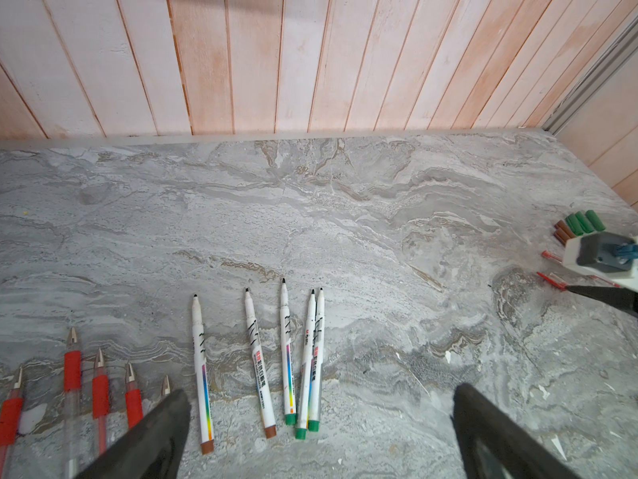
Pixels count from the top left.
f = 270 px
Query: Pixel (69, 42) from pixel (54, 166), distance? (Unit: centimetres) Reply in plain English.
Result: A straight line from pixel (69, 42) to pixel (54, 166) would be 13.6cm long.
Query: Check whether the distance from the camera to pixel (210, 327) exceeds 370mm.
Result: no
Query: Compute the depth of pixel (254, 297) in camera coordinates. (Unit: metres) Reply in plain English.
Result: The z-distance from the camera to pixel (254, 297) is 0.296m.
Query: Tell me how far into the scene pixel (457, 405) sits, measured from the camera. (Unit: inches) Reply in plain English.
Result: Seen from the camera, pixel (457, 405) lies at a depth of 3.5in.
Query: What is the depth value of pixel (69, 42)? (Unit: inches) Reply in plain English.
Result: The distance from the camera to pixel (69, 42) is 12.7in.
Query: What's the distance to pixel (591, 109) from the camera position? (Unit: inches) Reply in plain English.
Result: Relative to the camera, pixel (591, 109) sits at a depth of 26.7in.
